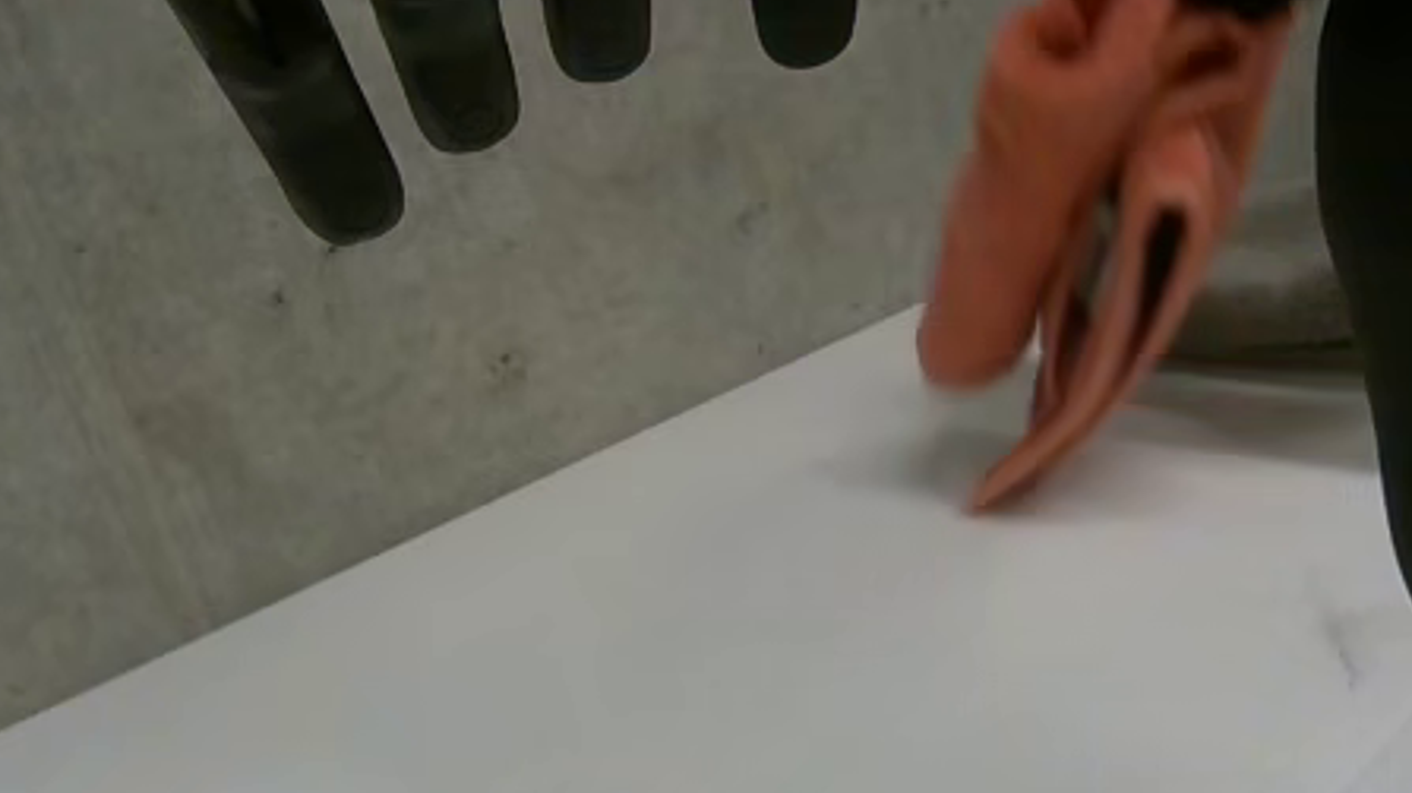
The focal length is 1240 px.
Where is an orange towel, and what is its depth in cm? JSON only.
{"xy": [1132, 93], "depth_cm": 47.8}
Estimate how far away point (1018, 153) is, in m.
0.505
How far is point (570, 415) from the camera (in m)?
0.783
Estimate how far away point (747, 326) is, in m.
0.866
